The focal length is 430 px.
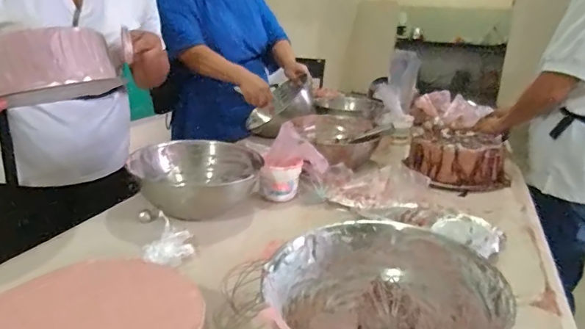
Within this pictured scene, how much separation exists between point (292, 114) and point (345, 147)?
0.298 m

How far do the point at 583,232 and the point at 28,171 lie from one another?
1.276 m

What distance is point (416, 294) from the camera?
0.522 m

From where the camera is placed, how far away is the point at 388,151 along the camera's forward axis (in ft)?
3.846

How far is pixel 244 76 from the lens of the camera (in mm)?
1209

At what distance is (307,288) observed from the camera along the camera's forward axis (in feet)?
1.694

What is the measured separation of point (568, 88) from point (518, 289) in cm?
58.7

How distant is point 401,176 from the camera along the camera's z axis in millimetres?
872

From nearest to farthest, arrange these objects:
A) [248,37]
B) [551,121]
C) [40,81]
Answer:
[40,81], [551,121], [248,37]

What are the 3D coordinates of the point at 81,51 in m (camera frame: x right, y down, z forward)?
(-0.294, -0.158, 0.597)

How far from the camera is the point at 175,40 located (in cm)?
129.2

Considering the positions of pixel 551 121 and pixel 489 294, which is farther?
pixel 551 121

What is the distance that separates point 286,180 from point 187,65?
62.0 centimetres

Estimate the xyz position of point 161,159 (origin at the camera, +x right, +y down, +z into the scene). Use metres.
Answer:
(-0.262, -0.010, 0.857)

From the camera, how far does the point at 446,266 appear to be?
0.503 m

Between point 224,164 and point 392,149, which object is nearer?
point 224,164

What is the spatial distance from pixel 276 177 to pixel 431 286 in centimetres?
38.8

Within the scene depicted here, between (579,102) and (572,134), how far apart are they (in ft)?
0.232

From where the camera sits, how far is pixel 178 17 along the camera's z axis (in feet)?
4.201

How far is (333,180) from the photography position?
0.898 m

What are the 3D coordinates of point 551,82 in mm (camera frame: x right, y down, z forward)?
(586, -185, 970)

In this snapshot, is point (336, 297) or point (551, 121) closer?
point (336, 297)

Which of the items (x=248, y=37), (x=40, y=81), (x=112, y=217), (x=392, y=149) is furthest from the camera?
(x=248, y=37)
